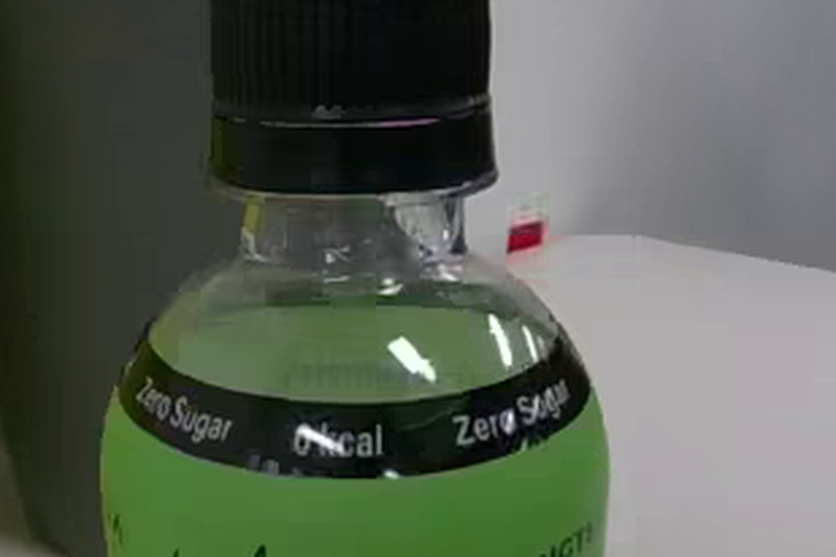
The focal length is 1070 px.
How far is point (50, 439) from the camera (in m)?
0.373
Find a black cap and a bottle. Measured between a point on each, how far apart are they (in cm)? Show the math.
Black cap: pixel (320, 74), depth ≈ 10.3 cm
Bottle: pixel (358, 525), depth ≈ 10.5 cm
Difference in the image plane ≈ 4.4 cm
Depth difference = 10.5 - 10.3 = 0.2 cm
Total distance = √(difference in the image plane² + depth difference²) = √(4.4² + 0.2²) = 4.4 cm
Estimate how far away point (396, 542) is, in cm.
10.6
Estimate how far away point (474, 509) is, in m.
0.107
